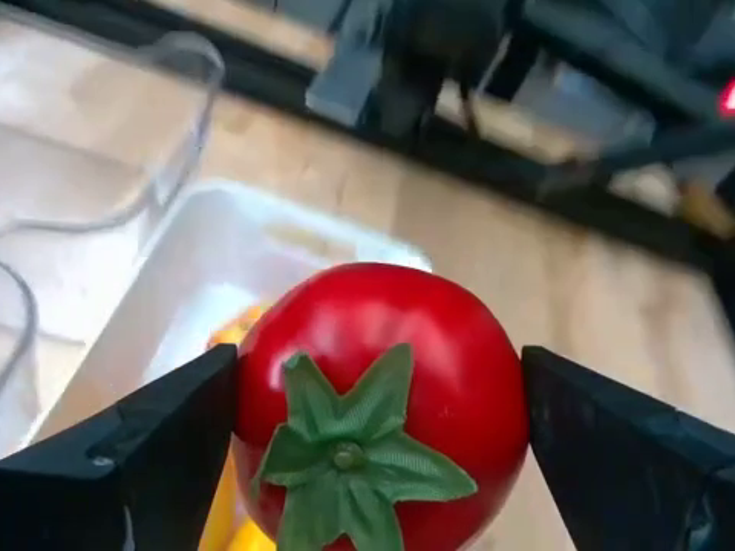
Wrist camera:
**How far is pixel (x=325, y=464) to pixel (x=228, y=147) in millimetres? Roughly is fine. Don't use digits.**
three hundred fifty-nine millimetres

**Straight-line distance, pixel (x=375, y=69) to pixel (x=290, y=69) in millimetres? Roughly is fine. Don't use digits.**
ninety-one millimetres

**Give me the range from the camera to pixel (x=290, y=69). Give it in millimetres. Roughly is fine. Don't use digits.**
four hundred seventy-two millimetres

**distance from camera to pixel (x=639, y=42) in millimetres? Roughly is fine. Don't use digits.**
six hundred ninety-one millimetres

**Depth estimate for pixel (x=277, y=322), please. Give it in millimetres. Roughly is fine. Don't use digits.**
one hundred two millimetres

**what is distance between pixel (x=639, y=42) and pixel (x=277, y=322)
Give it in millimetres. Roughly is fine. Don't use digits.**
seven hundred seventy-five millimetres

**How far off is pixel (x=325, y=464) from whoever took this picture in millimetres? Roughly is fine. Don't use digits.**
ninety millimetres

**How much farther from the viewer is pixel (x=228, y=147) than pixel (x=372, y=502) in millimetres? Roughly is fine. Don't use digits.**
three hundred sixteen millimetres

